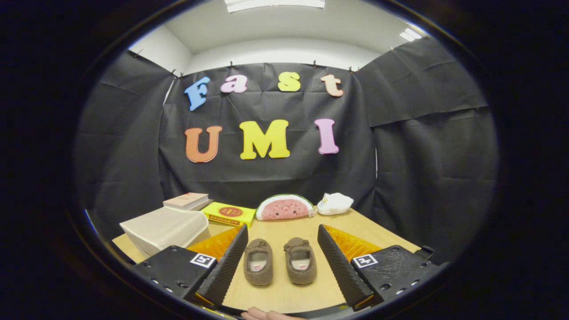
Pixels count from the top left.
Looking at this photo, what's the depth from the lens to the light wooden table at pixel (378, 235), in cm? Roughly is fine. ~41 centimeters
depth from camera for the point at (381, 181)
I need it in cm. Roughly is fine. ~101 centimeters
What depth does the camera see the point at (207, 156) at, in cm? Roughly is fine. ~99 centimeters
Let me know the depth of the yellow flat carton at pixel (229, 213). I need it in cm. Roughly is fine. ~65 centimeters
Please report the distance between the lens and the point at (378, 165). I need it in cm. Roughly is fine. ~105 centimeters
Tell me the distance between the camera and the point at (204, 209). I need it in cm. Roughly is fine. ~62 centimeters
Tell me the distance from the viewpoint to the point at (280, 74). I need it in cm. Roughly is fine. ~108 centimeters
